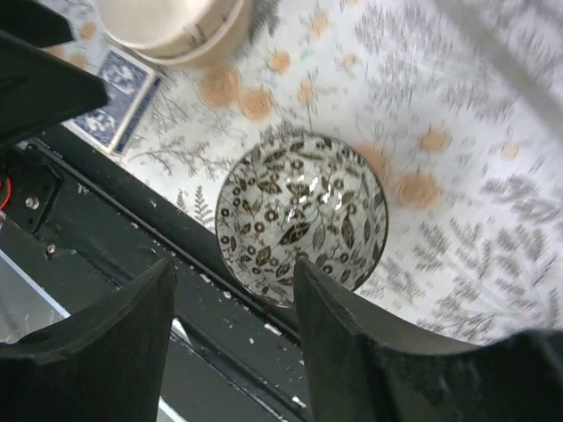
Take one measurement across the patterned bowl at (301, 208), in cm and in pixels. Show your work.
Physical size ~ 11.6 cm
Opposite edges: (217, 238), (384, 195)
Apparent size = sqrt((384 - 217)**2 + (238 - 195)**2) = 172 px
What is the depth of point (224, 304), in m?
0.334
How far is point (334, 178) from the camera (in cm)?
28.4
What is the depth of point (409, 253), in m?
0.281
